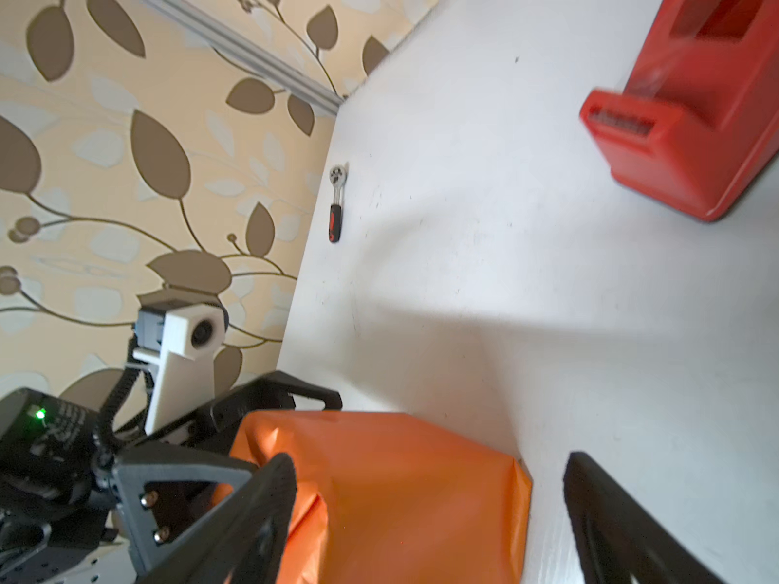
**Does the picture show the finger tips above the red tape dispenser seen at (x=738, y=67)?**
no

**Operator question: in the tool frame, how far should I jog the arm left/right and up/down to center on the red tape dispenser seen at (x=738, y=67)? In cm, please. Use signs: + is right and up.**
[11.4, 10.0]

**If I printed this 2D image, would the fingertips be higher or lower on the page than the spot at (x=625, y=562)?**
higher

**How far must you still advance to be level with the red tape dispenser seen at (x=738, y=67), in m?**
0.076

